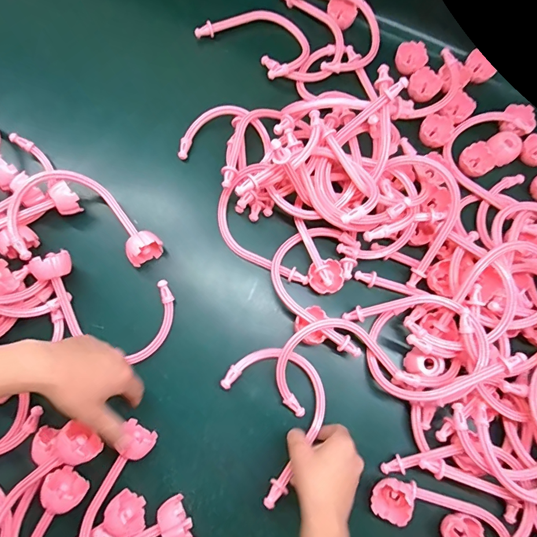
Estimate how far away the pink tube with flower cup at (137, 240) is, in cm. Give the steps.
Edge pixels: (7, 231), (161, 241)
Physical size ≈ 21.6 cm
Size in pixels = √((161 - 7)² + (241 - 231)²) = 154 px
Focal length ≈ 390 px
Distance from the camera = focal length · physical size / size in pixels = 390 · 21.6 / 154 = 54.7 cm
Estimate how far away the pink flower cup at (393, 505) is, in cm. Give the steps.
Edge pixels: (394, 477), (394, 525)
Physical size ≈ 5.9 cm
Size in pixels = 525 - 477 = 48 px
Distance from the camera = focal length · physical size / size in pixels = 390 · 5.9 / 48 = 47.9 cm
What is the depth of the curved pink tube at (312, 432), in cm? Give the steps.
Edge pixels: (238, 361), (286, 493)
Physical size ≈ 17.9 cm
Size in pixels = √((286 - 238)² + (493 - 361)²) = 140 px
Distance from the camera = focal length · physical size / size in pixels = 390 · 17.9 / 140 = 49.9 cm
